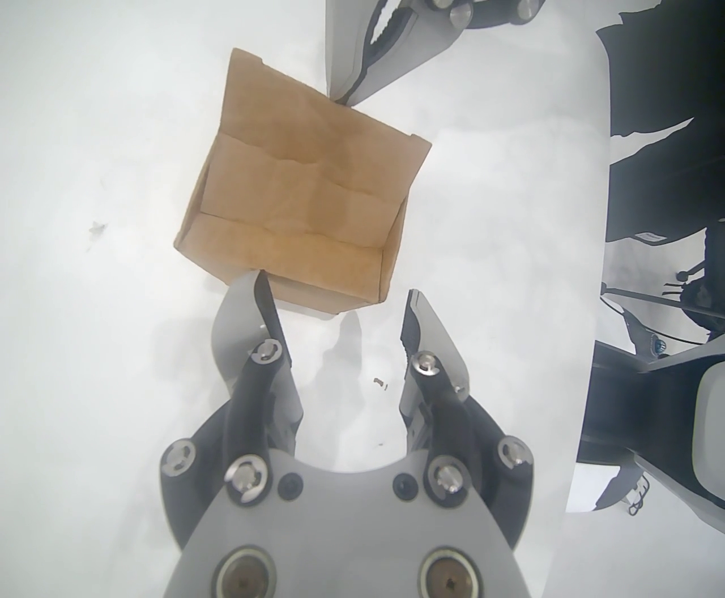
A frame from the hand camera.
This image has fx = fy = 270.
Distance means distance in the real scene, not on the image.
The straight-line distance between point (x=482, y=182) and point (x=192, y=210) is 9.3 inches.
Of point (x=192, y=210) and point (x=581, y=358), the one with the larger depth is point (x=581, y=358).
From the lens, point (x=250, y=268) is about 4.2 inches away.
